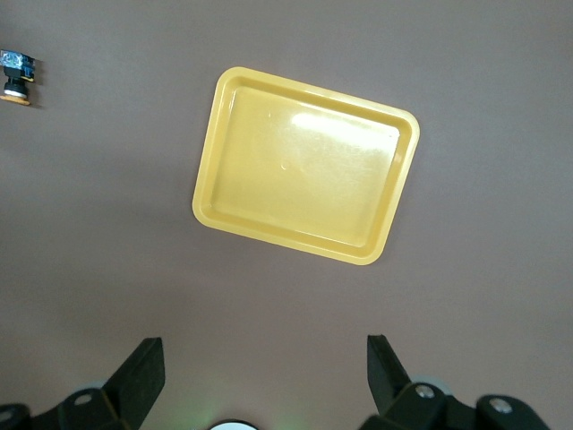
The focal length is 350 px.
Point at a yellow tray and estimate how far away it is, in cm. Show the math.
Location: (305, 163)
Endpoints: (205, 141), (400, 192)
Span in the image = √((400 − 205)² + (192 − 141)²) = 202 px
Physical span ≈ 33.1 cm
Depth = focal length × physical span / span in the image = 350 × 33.1 / 202 = 57.4 cm
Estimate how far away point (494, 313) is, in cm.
63.2
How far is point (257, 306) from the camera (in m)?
0.646
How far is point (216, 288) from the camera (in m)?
0.642
